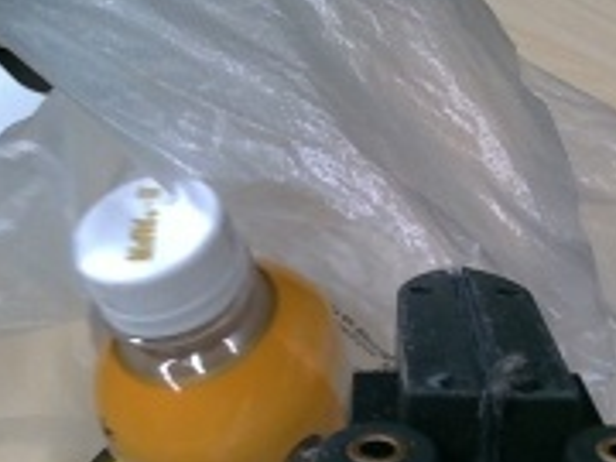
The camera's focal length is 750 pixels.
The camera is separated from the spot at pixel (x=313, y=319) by sixteen centimetres.
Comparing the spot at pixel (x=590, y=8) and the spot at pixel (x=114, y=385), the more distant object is the spot at pixel (x=590, y=8).
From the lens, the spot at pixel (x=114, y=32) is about eighteen centimetres away.
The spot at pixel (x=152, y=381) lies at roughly fifteen centimetres from the camera.
